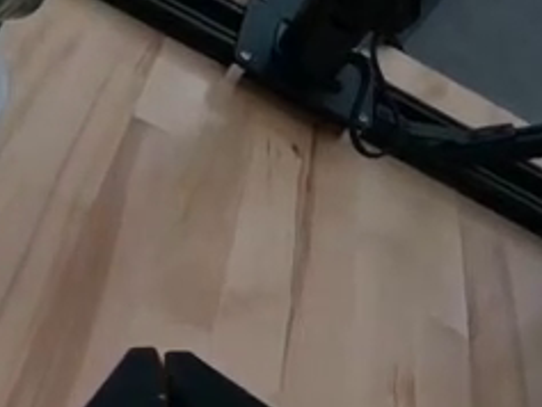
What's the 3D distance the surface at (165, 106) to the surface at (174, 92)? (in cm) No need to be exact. It's about 2 centimeters.
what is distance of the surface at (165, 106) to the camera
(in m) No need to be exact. It's about 0.55 meters away.
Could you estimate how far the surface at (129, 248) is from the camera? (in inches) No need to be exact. 17 inches.
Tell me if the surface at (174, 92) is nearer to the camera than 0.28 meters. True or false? false
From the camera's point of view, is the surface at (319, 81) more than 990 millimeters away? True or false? false
